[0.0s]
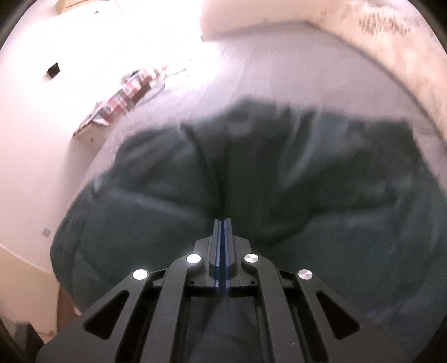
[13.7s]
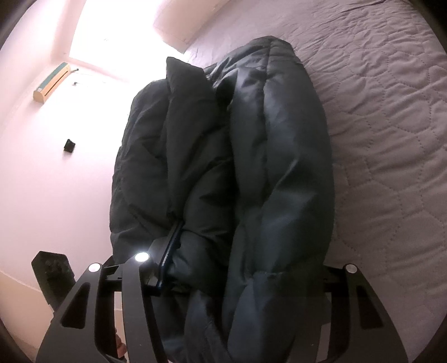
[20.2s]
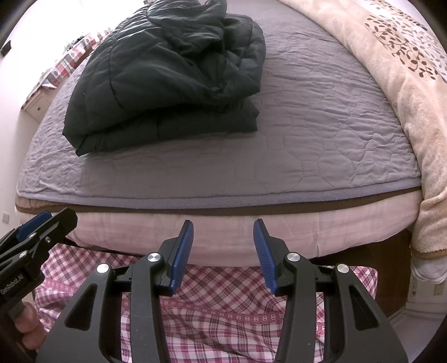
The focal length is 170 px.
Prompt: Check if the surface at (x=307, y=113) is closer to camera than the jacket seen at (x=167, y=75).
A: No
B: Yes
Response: A

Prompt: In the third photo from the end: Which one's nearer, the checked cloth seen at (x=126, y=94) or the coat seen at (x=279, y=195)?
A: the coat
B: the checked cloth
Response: A

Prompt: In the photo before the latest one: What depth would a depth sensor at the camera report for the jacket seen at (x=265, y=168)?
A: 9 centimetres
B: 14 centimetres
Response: A

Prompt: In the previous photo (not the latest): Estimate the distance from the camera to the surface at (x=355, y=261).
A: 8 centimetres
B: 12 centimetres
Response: A

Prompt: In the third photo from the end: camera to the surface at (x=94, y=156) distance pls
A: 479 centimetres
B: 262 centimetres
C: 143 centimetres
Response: C

